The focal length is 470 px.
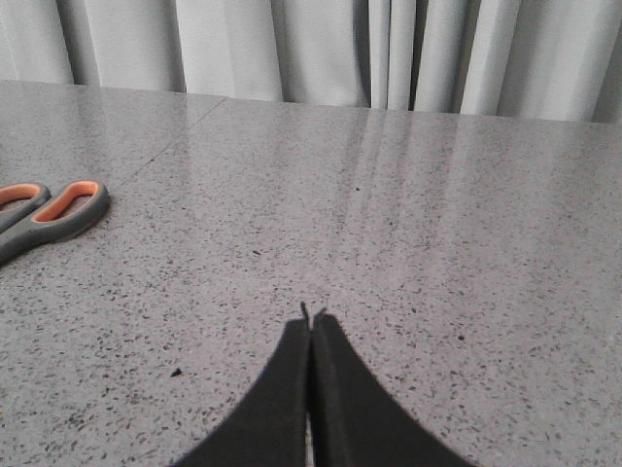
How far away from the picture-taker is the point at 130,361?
21.0 cm

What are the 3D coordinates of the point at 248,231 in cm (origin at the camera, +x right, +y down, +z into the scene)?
(-4.4, 0.5, 31.5)

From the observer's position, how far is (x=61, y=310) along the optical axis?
0.779 feet

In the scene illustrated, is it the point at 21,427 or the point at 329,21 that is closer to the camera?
the point at 21,427

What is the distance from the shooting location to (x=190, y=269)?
0.27 m

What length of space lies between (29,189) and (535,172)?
0.41 meters

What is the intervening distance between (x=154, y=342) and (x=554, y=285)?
21.7 centimetres

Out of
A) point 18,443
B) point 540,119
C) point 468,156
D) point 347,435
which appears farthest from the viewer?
point 540,119

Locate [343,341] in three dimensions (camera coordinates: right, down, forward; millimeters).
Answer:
(6, 24, 99)

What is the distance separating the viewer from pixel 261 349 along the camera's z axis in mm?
219

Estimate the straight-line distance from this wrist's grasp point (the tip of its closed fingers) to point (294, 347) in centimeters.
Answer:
2.3

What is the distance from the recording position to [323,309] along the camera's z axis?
0.25m

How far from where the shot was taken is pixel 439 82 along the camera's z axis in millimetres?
589

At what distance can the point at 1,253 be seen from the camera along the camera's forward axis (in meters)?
0.27

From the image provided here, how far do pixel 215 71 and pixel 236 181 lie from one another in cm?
30.2

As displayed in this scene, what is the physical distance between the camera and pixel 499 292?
265mm

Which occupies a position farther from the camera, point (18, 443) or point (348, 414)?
point (18, 443)

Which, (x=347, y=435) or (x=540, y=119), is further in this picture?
(x=540, y=119)

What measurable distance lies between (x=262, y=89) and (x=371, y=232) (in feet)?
1.23

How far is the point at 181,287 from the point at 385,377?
0.12 meters

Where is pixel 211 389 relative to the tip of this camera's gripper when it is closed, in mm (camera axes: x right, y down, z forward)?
(-43, 37, 80)

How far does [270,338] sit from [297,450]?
0.17m

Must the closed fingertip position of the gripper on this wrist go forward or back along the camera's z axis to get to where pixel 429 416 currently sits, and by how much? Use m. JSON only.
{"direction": "forward", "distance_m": 0.073}

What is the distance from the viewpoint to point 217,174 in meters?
0.40

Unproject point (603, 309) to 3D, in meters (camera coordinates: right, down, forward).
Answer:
(0.153, 0.046, 0.255)

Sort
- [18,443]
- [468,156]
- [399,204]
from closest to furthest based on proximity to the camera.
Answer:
[18,443] < [399,204] < [468,156]

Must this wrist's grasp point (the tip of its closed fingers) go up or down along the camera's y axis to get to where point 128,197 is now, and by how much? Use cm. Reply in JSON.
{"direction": "up", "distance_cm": 5.1}
